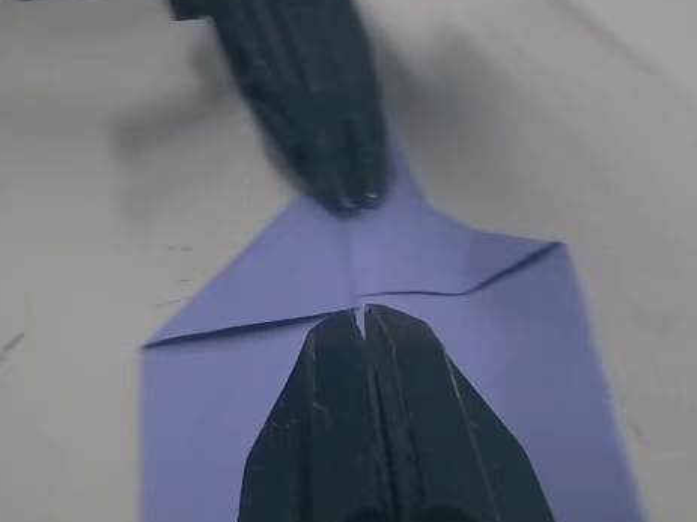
Q: Compare the depth of the spot at (587, 303) and the sheet at (208, 402); which is closer to the camera?
A: the sheet at (208, 402)
Q: Please identify which of the spot at (470, 328) and the spot at (365, 109) is nearest the camera.
A: the spot at (470, 328)
Q: Quick one: depth of the spot at (378, 157) in centimetres?
A: about 14.9 cm
Q: So how far away from us is the spot at (172, 214) in this picture in centimetres?
A: about 15.6 cm
Q: Does the spot at (244, 384) sit beyond the 5.1 cm mark from the camera? Reply YES or NO.
A: YES
